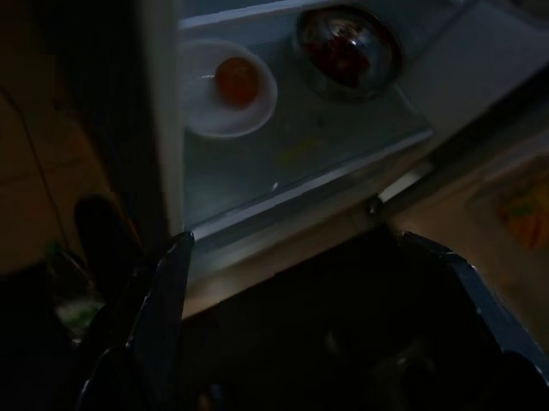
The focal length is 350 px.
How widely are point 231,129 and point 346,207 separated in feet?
1.350

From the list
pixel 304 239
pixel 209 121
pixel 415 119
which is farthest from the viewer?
pixel 304 239

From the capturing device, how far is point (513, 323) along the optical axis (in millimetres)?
68

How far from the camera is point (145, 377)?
68mm

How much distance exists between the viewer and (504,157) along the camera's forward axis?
1.667ft

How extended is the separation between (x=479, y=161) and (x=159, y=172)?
544 millimetres

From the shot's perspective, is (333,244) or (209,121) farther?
(333,244)

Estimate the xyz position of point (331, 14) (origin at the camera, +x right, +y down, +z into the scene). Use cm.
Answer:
(8.4, -29.2, 53.3)

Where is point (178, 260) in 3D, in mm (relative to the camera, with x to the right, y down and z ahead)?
(-28, 16, 98)

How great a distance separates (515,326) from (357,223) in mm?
794

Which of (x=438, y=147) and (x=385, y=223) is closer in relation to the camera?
(x=438, y=147)

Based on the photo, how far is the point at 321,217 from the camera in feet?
2.490

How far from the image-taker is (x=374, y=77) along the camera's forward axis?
55.8cm

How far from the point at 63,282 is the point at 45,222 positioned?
13.5 centimetres

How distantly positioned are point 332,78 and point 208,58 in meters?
0.198

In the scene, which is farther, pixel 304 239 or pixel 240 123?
pixel 304 239

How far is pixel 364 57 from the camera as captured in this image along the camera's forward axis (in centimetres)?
56.5

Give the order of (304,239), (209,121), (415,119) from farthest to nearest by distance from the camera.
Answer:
1. (304,239)
2. (415,119)
3. (209,121)

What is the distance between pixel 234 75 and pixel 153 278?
1.423ft

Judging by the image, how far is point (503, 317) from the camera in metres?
0.069

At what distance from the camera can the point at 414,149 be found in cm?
65.4

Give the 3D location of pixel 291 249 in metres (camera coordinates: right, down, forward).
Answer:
(0.032, 0.104, 0.785)

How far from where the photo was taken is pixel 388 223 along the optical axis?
32.79 inches
